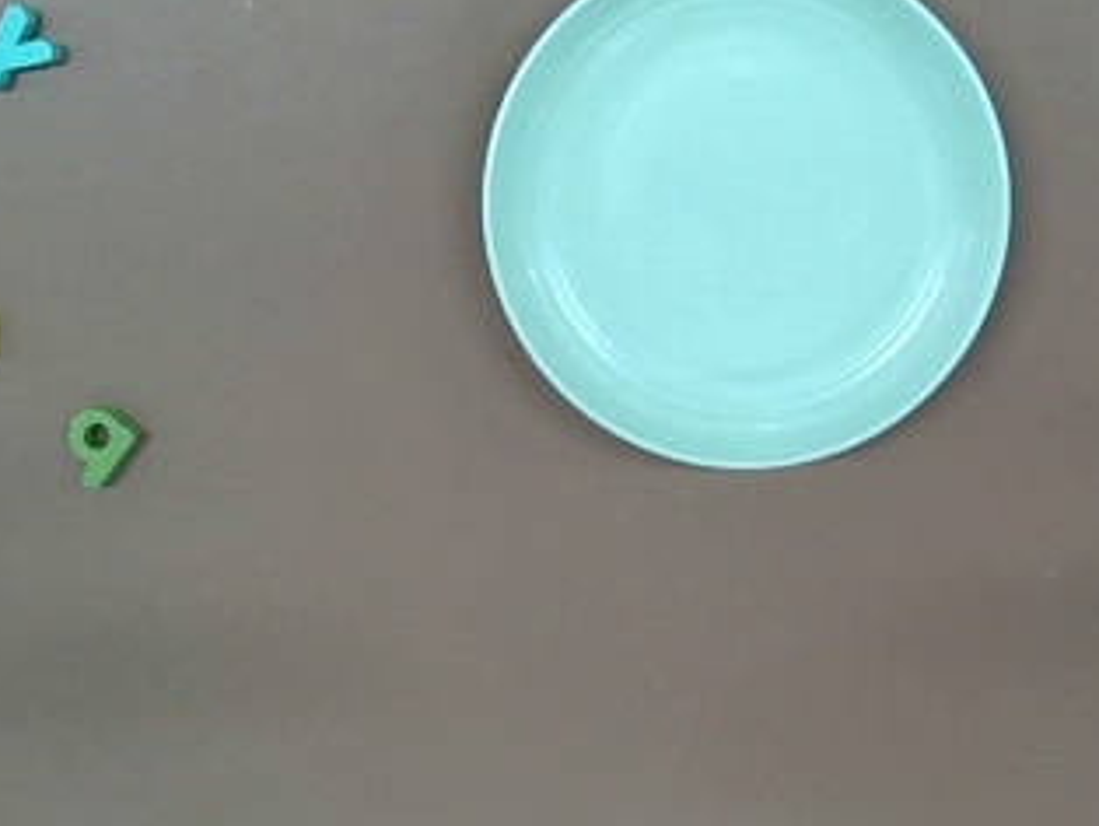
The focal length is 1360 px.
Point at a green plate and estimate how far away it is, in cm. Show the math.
Pixel: (747, 159)
Endpoints: (484, 204), (1009, 204)
Size in the image = 1009 - 484 = 525 px
True size ≈ 19.9 cm
Depth = focal length * true size / size in the image = 1360 * 19.9 / 525 = 51.6 cm
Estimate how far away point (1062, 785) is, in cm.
60.0
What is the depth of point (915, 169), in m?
0.526
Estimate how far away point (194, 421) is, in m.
0.561
